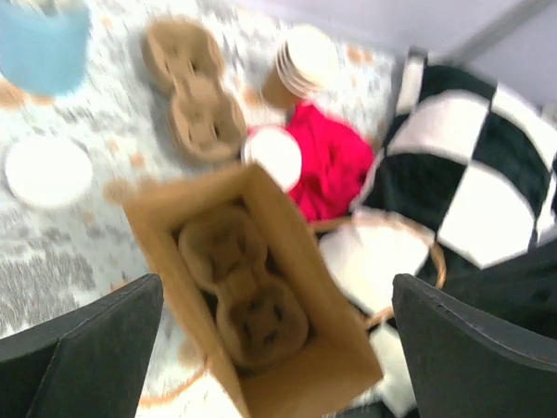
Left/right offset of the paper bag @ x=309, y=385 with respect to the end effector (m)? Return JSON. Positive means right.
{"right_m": 0.026}

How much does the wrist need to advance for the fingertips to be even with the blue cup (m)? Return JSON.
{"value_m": 0.352}

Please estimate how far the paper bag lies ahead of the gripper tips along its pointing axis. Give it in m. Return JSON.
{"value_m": 0.053}

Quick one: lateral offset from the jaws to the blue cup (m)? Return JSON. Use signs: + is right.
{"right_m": -0.269}

